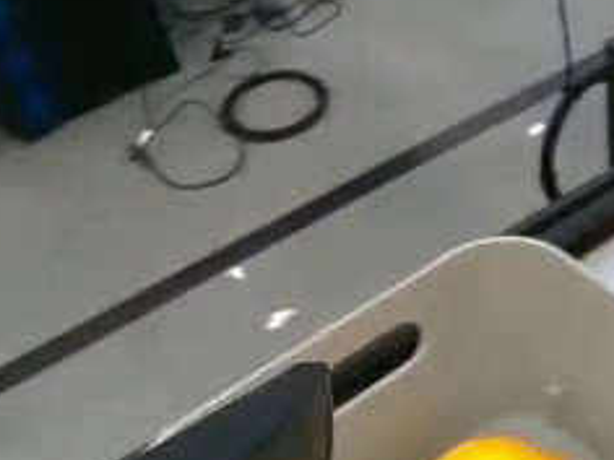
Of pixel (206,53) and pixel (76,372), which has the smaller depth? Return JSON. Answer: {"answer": "pixel (76,372)"}
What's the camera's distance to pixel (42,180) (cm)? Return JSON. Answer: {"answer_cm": 221}
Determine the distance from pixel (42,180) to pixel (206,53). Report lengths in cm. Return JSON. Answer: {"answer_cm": 60}
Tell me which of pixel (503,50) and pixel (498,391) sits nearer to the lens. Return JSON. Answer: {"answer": "pixel (498,391)"}
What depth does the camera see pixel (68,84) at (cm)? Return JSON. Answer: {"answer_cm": 235}
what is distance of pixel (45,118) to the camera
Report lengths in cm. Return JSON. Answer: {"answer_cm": 236}
